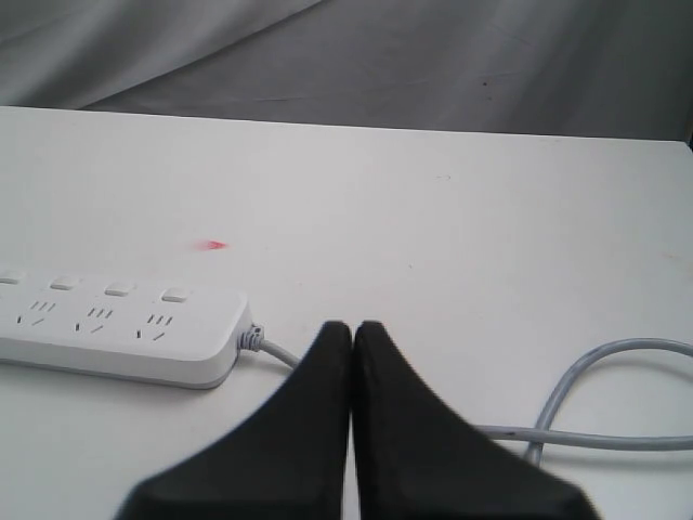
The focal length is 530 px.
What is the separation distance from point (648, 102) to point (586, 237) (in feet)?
2.728

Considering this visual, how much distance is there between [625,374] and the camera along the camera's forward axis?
34.7cm

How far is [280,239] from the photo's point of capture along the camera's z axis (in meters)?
0.478

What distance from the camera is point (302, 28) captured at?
113.7cm

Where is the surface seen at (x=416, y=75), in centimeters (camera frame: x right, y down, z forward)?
(15.6, -35.8, 117.9)

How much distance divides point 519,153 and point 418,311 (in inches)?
12.26

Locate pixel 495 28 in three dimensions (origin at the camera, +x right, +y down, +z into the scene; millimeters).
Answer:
(309, -431, 1110)

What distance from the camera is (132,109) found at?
50.36 inches

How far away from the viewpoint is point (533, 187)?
555 mm

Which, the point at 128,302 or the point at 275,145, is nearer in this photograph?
the point at 128,302

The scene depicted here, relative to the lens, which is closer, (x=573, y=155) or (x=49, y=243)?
(x=49, y=243)

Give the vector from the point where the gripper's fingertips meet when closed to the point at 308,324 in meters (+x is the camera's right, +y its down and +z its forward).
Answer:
(-0.029, 0.029, 0.267)

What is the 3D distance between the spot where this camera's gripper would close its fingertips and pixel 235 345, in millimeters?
241

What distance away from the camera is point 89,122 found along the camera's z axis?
2.330 feet

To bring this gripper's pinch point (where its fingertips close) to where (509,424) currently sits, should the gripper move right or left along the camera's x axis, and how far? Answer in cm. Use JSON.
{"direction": "right", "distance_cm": 9.5}

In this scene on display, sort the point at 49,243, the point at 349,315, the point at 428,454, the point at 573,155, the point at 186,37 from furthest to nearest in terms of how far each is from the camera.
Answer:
the point at 186,37
the point at 573,155
the point at 49,243
the point at 349,315
the point at 428,454

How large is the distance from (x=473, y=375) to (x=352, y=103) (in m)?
0.964

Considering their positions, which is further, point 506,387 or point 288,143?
point 288,143

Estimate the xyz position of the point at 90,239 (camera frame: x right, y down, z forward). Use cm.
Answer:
(-22.8, 0.2, 48.0)

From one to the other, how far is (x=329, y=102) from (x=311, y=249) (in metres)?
0.823

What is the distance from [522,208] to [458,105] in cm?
74.1

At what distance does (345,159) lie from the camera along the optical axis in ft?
2.014

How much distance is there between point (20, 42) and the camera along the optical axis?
1197 mm

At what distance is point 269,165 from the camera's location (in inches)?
23.80

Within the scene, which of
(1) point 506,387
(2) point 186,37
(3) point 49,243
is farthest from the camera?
(2) point 186,37

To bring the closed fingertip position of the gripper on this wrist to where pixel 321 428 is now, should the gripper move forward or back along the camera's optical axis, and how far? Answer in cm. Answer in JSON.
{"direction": "back", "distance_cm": 4.8}

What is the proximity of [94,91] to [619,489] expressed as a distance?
4.279ft
